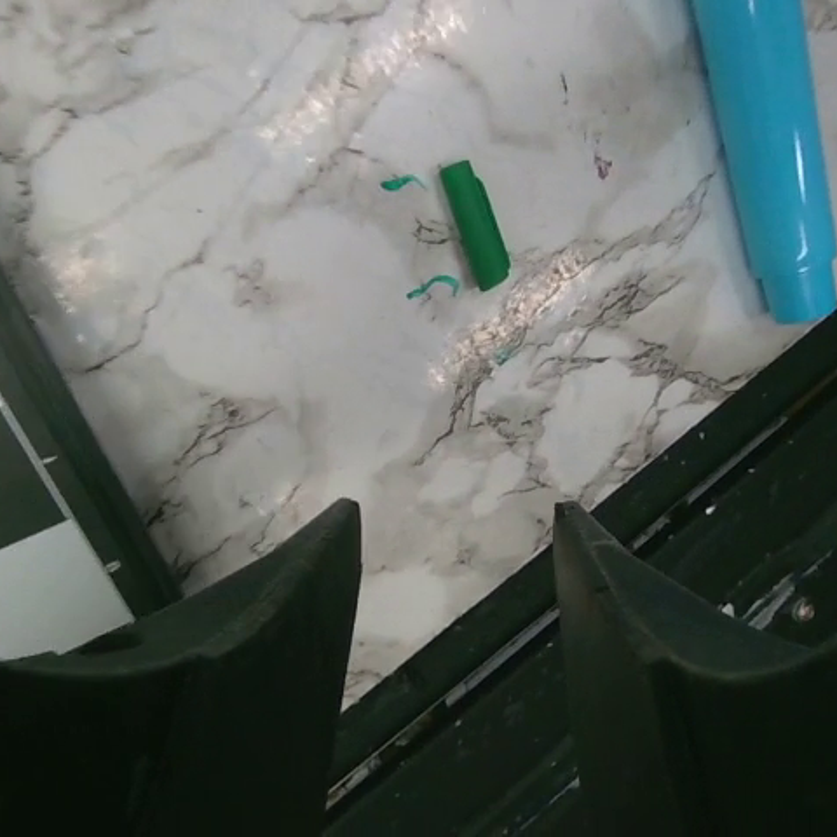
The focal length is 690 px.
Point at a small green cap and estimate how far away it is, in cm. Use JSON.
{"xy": [489, 260], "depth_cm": 23.2}
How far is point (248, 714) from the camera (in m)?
0.077
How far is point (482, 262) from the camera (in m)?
0.232
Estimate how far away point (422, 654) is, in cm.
26.5
